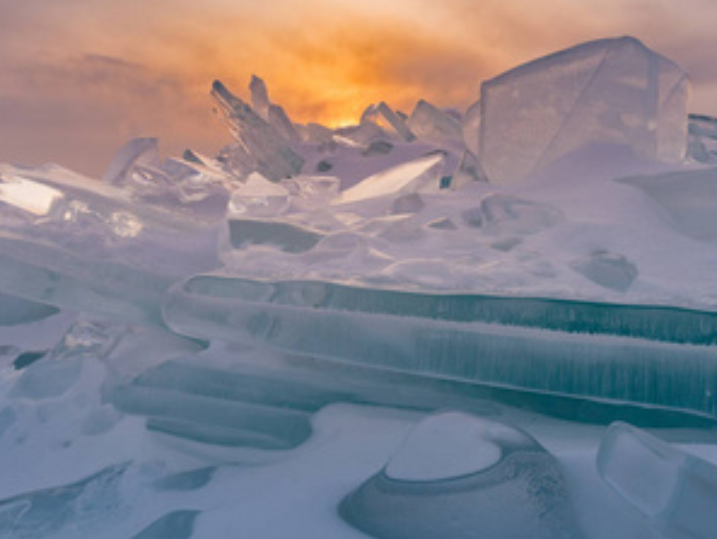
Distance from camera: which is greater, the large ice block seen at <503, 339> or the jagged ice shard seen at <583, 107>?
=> jagged ice shard
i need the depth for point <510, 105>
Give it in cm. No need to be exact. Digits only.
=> 335
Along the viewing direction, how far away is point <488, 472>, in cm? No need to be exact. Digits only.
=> 160
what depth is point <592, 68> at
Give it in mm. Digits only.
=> 3178
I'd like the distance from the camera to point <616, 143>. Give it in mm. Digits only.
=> 3186
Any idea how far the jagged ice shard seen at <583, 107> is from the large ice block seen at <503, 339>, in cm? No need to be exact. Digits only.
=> 152
